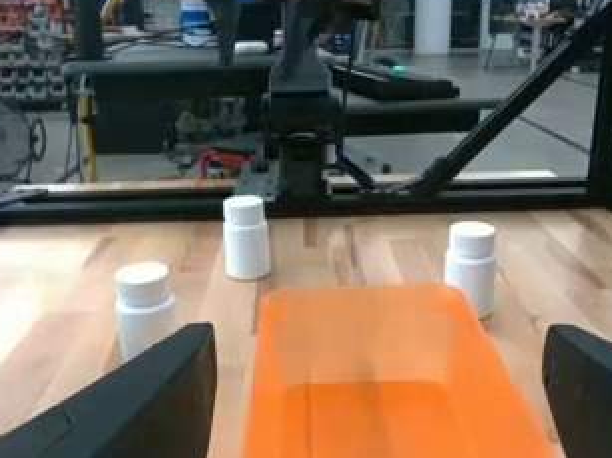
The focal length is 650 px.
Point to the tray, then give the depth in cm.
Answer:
[381,413], 39.9 cm

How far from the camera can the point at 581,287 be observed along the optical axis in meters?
0.573

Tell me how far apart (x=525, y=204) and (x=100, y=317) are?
19.88 inches

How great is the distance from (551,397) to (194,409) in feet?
0.184

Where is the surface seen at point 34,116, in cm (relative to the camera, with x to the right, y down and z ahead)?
(-163.1, -67.7, 393.0)

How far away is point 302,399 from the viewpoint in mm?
417

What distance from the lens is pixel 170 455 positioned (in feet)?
0.270

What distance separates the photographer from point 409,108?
110.9 cm

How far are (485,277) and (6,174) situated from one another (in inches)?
142.32

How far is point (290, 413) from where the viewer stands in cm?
40.1

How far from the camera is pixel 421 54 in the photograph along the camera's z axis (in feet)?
13.382

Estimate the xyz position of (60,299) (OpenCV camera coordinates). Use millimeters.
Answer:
(-217, 63, 576)

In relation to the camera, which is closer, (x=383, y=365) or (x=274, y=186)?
(x=383, y=365)

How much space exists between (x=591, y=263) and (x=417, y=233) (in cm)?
18.2

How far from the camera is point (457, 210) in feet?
2.536

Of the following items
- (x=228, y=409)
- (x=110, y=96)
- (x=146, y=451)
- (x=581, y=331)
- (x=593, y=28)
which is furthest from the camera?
(x=110, y=96)

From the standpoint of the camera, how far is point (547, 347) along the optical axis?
10.5 centimetres
